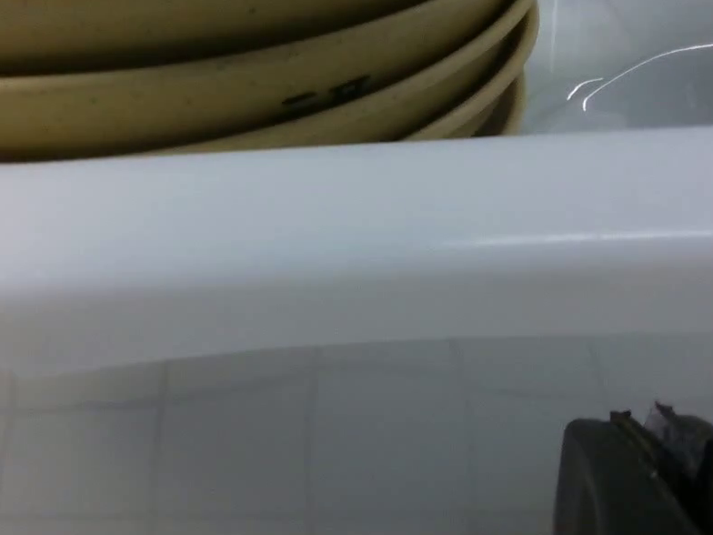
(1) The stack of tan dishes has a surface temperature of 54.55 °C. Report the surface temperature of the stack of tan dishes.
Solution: 54.55 °C
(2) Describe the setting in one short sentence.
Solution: The dishes sit behind a smooth white ledge, above a pale surface with a grid of tile-like lines.
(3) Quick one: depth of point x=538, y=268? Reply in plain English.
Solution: 11.9 centimetres or so.
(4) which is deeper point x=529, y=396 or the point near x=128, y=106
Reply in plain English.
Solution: It would be point x=529, y=396.
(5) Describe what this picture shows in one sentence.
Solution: A close-up of stacked tan bowl-like dishes behind a glossy white edge, with a pale tiled-looking surface below and a dark gripper part at the lower right.
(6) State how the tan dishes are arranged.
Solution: Stacked together
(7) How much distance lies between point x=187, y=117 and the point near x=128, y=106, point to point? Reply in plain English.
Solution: approx 1.2 centimetres
